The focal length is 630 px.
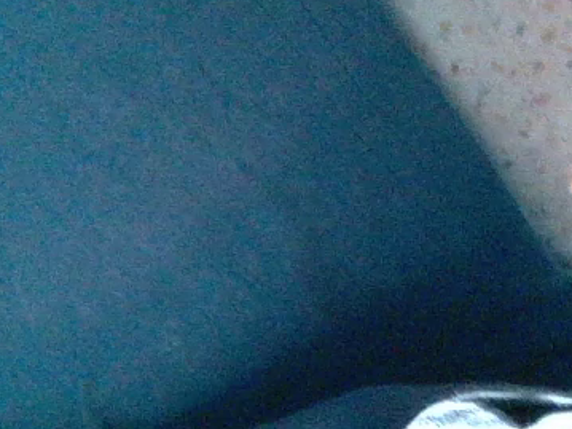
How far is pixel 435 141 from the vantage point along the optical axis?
0.12m

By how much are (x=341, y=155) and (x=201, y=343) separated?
7.0cm

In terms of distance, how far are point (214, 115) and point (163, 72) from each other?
0.044 feet

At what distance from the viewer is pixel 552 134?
0.383ft

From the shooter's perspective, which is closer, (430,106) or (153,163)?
(430,106)

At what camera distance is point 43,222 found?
0.17 metres

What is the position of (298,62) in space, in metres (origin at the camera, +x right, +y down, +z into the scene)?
(0.003, -0.030, 0.125)

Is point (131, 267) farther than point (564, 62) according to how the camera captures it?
Yes

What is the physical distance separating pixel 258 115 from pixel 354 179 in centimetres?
2.4

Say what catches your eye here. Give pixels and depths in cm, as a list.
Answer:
- blue cloth (141, 161): 14.9 cm

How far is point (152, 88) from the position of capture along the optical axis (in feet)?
0.46

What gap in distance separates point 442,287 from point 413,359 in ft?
0.07

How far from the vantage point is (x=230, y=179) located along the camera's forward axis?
14.4 cm

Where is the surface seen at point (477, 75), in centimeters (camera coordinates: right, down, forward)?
(3.6, -2.6, 11.6)

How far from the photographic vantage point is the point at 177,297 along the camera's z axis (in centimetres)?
16.5

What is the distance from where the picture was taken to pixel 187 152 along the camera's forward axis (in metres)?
0.14

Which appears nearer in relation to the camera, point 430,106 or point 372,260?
point 430,106

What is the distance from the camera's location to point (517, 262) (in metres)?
0.13
